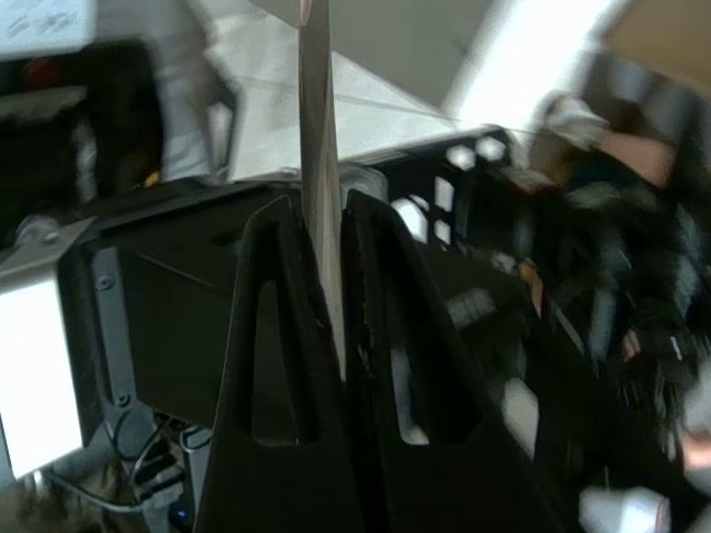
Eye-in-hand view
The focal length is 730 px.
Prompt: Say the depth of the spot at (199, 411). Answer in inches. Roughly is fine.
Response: 17 in

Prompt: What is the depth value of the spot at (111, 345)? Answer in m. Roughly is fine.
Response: 0.47 m

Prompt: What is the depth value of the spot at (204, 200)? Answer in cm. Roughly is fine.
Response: 51 cm

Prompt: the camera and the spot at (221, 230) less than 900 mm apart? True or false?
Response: True

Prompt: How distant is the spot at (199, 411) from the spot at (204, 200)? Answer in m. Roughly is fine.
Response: 0.15 m

